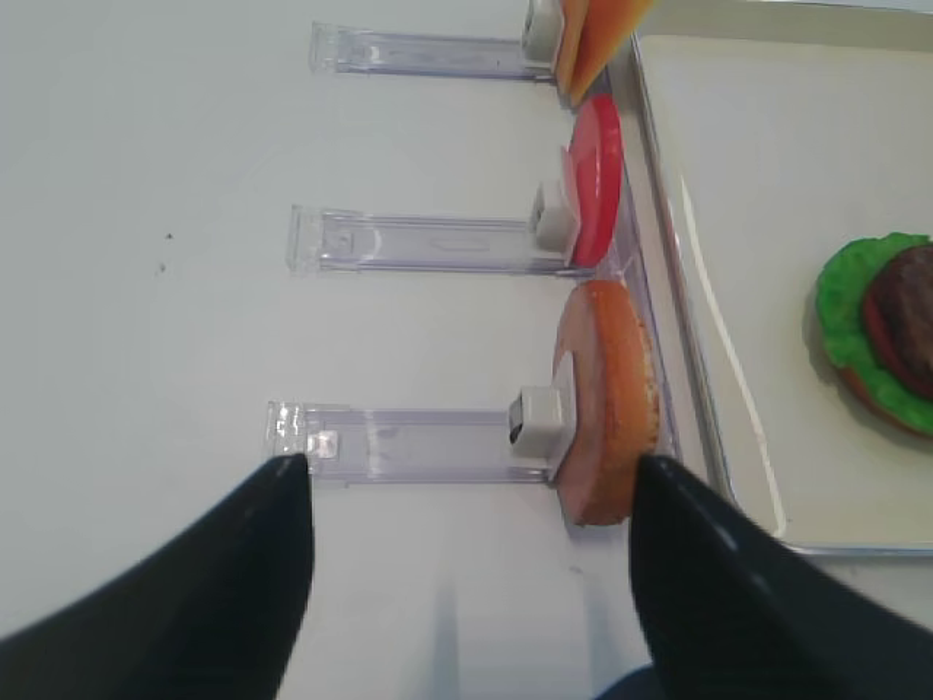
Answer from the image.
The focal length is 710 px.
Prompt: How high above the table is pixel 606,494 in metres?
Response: roughly 0.067 m

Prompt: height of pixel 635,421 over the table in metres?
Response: roughly 0.093 m

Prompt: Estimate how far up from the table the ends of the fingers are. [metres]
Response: roughly 0.188 m

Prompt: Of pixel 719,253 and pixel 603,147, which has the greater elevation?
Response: pixel 603,147

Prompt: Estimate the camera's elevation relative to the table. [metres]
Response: roughly 0.306 m

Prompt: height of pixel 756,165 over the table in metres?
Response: roughly 0.000 m

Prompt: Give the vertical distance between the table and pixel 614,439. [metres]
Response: roughly 0.088 m

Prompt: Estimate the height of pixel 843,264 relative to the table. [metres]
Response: roughly 0.022 m

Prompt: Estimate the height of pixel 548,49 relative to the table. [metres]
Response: roughly 0.020 m

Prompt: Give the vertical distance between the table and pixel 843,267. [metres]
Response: roughly 0.022 m

